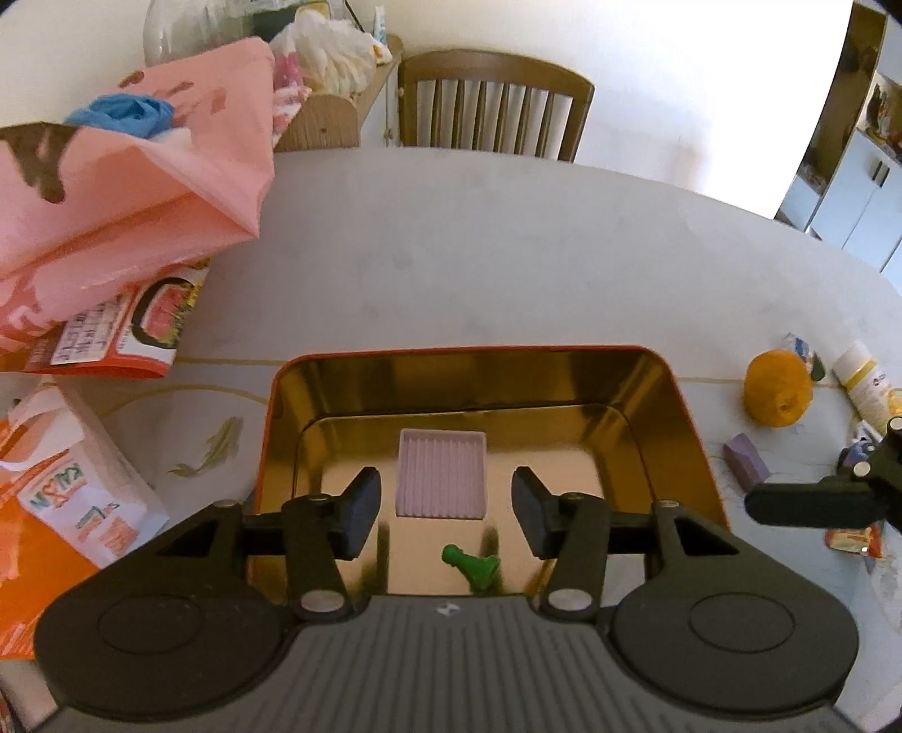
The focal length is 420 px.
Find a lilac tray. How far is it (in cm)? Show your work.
Location: (441, 474)
Opposite edges: (397, 472), (485, 476)
Span in pixels = √((485 - 397)² + (476 - 472)²) = 88 px
Physical span ≈ 4.2 cm
Distance from the camera = focal length × physical span / span in pixels = 420 × 4.2 / 88 = 20.0 cm
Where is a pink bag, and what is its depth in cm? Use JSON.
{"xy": [141, 186], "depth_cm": 11.8}
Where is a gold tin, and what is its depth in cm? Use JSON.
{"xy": [665, 389], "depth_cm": 18.3}
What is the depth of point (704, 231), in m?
0.385
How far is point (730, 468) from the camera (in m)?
0.220
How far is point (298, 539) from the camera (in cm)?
7.8
